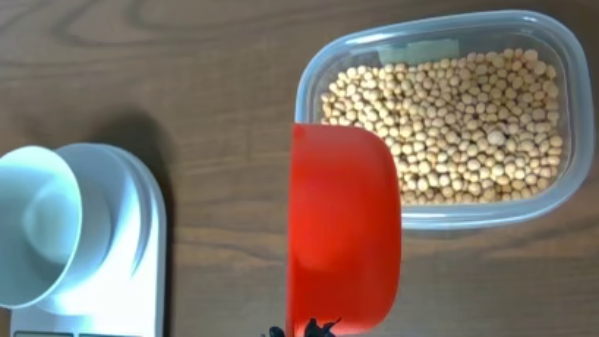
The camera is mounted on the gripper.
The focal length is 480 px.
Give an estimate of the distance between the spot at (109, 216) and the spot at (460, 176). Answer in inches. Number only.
10.1
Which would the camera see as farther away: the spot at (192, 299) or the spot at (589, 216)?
spot at (192, 299)
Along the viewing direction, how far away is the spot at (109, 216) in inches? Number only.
14.2
